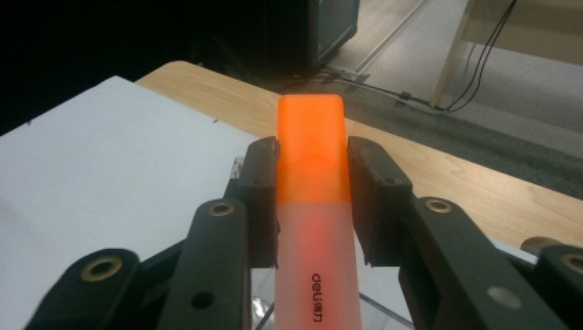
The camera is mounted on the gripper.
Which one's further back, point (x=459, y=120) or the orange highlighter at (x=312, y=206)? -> Point (x=459, y=120), by depth.
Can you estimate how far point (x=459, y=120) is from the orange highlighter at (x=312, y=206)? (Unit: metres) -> They're about 1.509 m apart.
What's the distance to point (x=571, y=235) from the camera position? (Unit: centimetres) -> 26.1 cm.
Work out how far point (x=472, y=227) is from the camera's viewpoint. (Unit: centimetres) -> Approximately 6.5 cm.
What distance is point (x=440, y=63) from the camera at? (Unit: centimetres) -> Point (x=440, y=63) sits about 171.0 cm away.
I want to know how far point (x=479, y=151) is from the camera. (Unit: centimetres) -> That's 124.0 cm.
